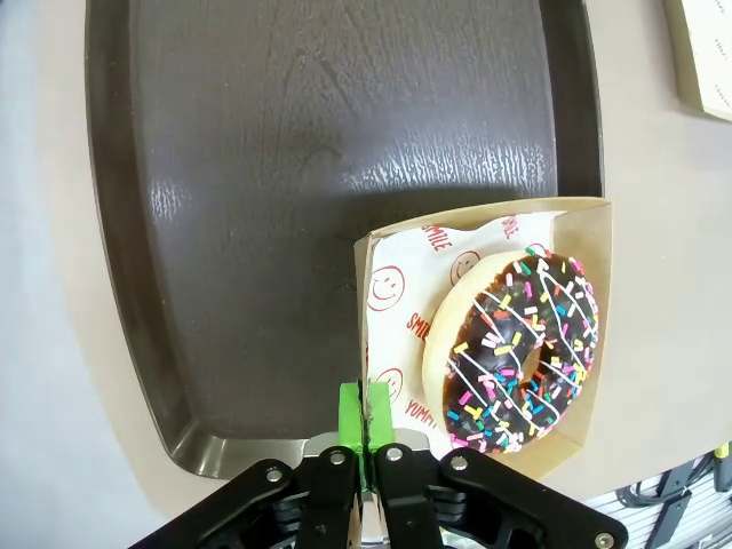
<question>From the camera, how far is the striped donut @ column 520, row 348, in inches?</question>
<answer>6.2 in</answer>
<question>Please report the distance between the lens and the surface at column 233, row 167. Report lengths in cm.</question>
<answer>22.1 cm</answer>
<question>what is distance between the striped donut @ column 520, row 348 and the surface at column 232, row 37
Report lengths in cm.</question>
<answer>22.0 cm</answer>
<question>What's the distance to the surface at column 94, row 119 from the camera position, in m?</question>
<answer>0.189 m</answer>
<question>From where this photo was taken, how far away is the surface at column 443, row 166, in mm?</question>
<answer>222 mm</answer>
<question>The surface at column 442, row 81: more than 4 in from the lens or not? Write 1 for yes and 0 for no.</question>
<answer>1</answer>
